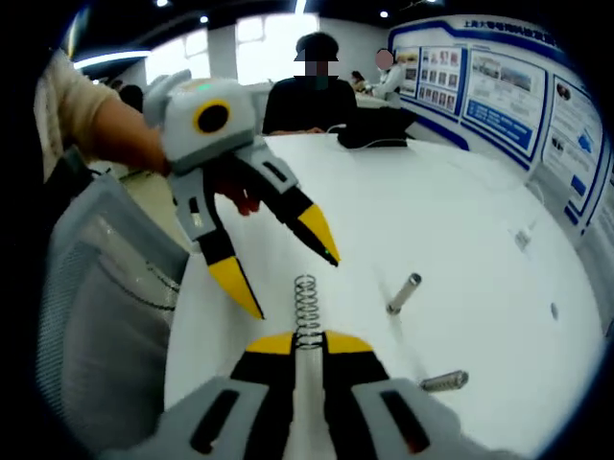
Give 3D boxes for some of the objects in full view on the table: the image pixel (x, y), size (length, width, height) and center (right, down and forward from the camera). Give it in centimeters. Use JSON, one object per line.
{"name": "silver metal cylinder", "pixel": [394, 306], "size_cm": [1.4, 1.0, 5.8], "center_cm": [8.7, 6.1, 16.4]}

